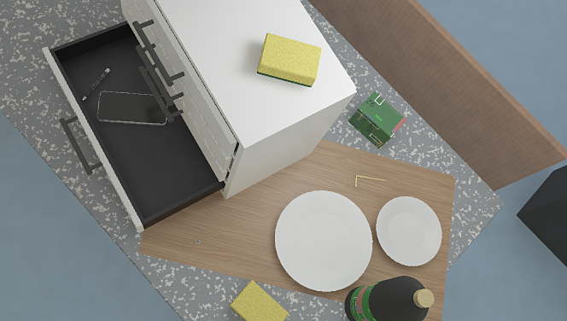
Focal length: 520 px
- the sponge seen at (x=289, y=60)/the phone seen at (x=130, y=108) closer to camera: the sponge
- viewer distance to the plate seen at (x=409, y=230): 122.8 cm
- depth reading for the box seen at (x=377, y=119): 121.5 cm
